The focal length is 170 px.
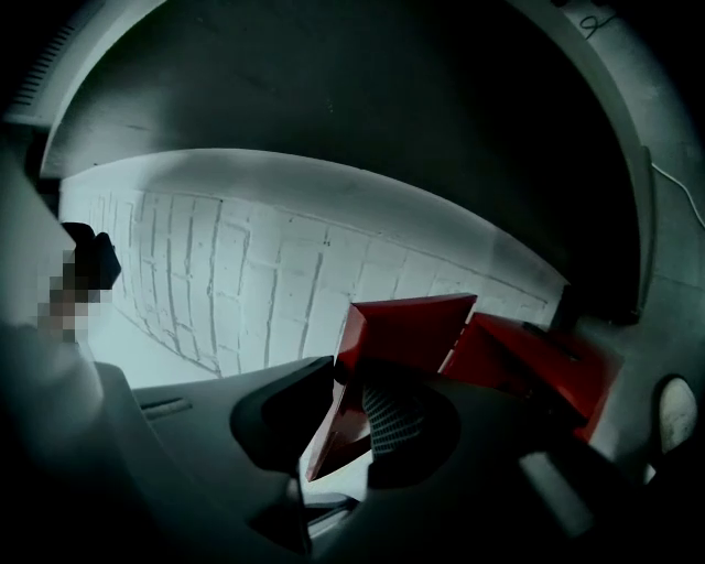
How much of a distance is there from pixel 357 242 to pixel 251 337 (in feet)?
0.861

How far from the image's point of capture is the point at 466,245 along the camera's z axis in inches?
9.39

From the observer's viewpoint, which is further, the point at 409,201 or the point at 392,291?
the point at 392,291

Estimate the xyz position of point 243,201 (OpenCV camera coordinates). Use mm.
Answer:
(-166, -123, 213)

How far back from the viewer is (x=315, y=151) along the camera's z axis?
180mm

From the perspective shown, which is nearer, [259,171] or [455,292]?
[259,171]

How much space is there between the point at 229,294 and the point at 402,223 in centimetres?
31.3

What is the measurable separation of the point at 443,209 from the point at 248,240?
0.997ft

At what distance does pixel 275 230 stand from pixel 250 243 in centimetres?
4.9

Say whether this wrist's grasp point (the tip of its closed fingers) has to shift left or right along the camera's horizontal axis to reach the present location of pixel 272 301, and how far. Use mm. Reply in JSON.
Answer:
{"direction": "left", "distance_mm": 128}

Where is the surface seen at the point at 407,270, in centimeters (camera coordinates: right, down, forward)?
(8.4, -1.7, 25.2)

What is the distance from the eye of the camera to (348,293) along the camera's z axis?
26.1 cm

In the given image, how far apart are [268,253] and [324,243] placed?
9.1cm

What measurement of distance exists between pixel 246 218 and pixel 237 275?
3.80 inches

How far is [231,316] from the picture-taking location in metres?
0.269

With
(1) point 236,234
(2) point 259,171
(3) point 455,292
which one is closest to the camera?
(2) point 259,171

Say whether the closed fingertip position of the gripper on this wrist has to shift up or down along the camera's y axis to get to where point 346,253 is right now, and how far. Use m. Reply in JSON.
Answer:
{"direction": "up", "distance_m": 0.094}

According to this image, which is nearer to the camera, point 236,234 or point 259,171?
point 259,171

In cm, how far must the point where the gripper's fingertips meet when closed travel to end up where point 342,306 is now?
16.2

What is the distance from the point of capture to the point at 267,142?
16.5cm

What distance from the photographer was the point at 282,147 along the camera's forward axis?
17.5cm

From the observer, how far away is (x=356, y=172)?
0.203 meters

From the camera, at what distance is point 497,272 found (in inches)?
9.95

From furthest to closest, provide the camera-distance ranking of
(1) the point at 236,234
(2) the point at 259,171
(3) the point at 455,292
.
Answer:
(3) the point at 455,292, (1) the point at 236,234, (2) the point at 259,171

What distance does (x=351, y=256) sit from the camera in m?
0.245

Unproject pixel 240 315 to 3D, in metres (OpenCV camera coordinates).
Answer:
(-0.206, 0.063, 0.269)

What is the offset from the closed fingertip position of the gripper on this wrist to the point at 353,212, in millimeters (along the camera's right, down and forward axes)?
(7, -151, 119)
